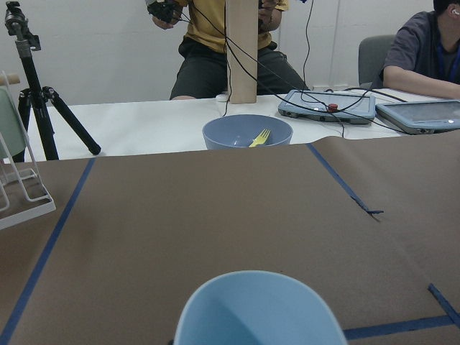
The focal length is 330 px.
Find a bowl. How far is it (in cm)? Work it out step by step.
Location: (231, 131)
Opposite edges: (202, 133), (291, 128)
Apparent span = √((291 - 202)² + (133 - 128)²) = 89 px
Actual span ≈ 19.5 cm
Depth = focal length × actual span / apparent span = 330 × 19.5 / 89 = 72.3 cm
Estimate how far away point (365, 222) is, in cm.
43.0
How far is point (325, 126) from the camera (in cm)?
99.5
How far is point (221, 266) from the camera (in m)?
0.36
